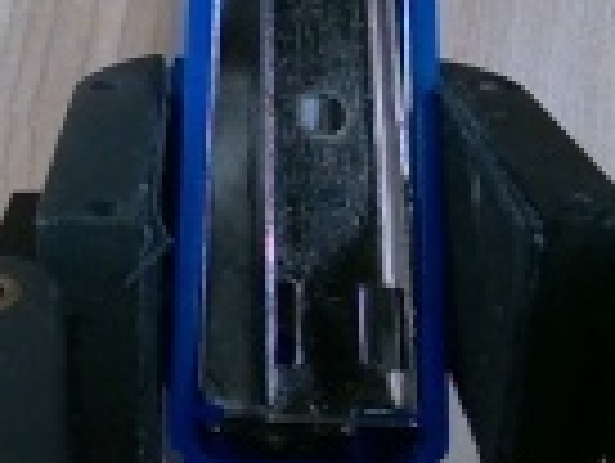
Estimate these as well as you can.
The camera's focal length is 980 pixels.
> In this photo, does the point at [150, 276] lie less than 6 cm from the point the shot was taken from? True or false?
false
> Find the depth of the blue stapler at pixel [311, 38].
approx. 8.8 cm
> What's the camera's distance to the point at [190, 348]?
approx. 8.3 cm
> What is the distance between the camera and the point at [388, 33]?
approx. 8.9 cm
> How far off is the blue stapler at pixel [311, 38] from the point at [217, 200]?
approx. 1.7 cm
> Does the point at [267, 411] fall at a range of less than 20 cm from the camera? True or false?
true
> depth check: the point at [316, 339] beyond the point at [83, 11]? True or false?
false
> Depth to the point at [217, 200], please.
approx. 8.6 cm
